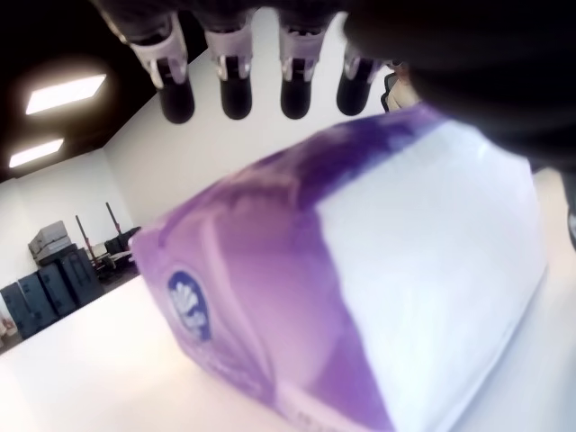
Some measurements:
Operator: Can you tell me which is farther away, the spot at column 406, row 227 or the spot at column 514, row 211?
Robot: spot at column 514, row 211
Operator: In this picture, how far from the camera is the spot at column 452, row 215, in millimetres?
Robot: 69
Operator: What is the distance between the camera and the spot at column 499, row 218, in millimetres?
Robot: 83
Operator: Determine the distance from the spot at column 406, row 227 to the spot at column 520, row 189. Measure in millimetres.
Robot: 61
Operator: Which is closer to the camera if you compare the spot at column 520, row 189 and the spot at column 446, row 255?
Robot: spot at column 446, row 255
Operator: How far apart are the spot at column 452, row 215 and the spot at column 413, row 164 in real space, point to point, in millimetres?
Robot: 15
